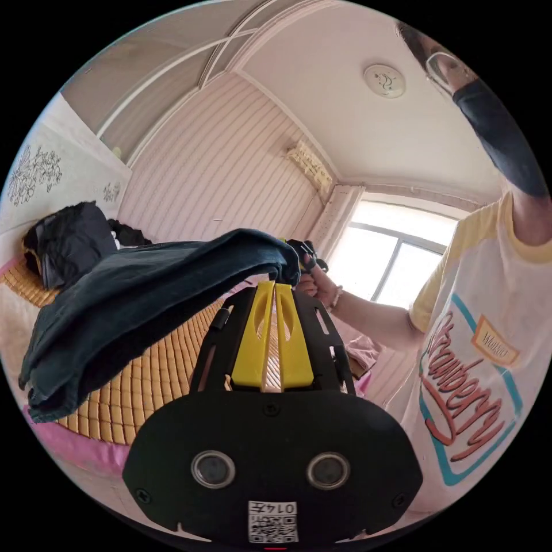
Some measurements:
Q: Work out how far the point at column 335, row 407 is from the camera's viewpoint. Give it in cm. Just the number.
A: 4.5
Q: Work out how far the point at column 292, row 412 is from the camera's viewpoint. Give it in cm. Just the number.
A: 4.4
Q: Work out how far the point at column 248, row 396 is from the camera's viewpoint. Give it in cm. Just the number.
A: 4.9
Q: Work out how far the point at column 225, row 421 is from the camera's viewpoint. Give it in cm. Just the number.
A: 4.1
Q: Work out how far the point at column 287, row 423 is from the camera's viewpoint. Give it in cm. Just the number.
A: 4.1
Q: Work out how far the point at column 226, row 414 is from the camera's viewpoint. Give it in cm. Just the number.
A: 4.3
